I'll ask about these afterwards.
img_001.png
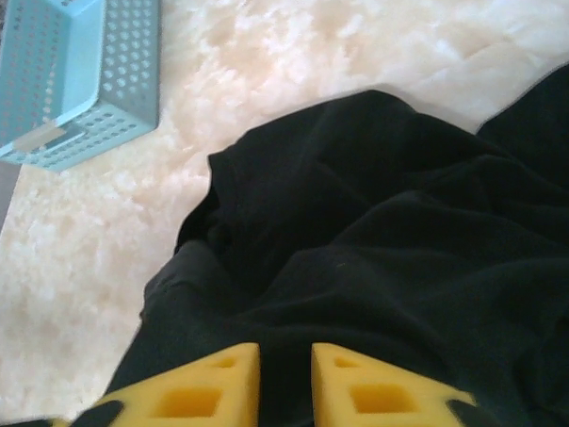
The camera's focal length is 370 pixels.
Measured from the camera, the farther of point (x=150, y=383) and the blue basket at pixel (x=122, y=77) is the blue basket at pixel (x=122, y=77).
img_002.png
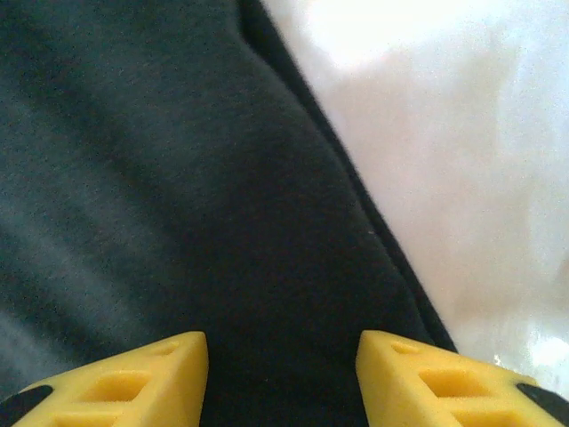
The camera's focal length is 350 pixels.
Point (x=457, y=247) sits 8.5 cm from the camera.
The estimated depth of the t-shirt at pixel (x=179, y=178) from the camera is 8.7 cm.
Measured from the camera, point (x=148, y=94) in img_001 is 41.6 cm away.
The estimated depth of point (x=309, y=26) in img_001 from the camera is 35.1 cm.
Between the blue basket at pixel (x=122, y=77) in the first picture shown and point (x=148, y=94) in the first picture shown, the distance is 3.5 cm.
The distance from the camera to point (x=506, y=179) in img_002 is 8.1 cm.
